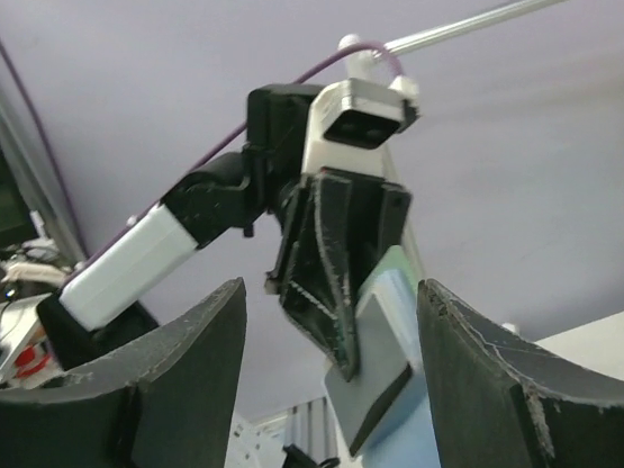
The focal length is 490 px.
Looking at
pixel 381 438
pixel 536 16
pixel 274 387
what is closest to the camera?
pixel 381 438

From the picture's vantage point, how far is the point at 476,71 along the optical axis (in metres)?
0.729

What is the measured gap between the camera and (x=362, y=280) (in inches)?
12.26

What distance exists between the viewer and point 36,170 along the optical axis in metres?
0.760

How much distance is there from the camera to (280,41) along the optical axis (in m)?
0.717

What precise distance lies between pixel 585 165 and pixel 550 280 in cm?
20.7

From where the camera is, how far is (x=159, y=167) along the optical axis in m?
0.779

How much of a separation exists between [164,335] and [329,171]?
23.0 centimetres

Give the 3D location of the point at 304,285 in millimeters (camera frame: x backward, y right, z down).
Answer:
(-323, -5, 34)

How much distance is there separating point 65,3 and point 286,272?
613 millimetres

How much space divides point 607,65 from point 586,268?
13.37 inches

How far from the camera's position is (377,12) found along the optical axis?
27.66 inches

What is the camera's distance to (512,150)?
768 mm

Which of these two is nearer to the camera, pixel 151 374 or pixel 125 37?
pixel 151 374

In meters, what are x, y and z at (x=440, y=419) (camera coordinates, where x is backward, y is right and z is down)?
(-0.118, 0.032, 0.045)

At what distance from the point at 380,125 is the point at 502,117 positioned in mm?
528

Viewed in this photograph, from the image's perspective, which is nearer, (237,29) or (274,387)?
(237,29)

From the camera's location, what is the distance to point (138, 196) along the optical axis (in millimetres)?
794

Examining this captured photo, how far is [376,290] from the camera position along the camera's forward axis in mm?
270

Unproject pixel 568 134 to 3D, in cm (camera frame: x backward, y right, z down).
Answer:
(-75.8, 41.3, -16.0)

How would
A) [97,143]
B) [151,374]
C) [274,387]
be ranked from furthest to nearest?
1. [274,387]
2. [97,143]
3. [151,374]

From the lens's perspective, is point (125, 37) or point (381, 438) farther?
point (125, 37)

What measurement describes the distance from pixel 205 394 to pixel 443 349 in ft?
0.179
